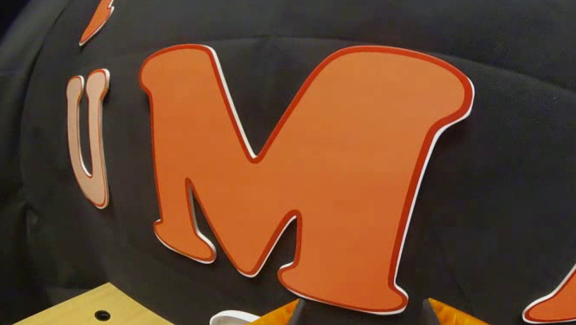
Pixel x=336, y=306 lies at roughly 0.266 m from the camera.
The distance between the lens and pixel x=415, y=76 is 0.179 m.
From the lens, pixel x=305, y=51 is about 0.213 m away.
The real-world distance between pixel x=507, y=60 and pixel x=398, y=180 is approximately 0.144 m.
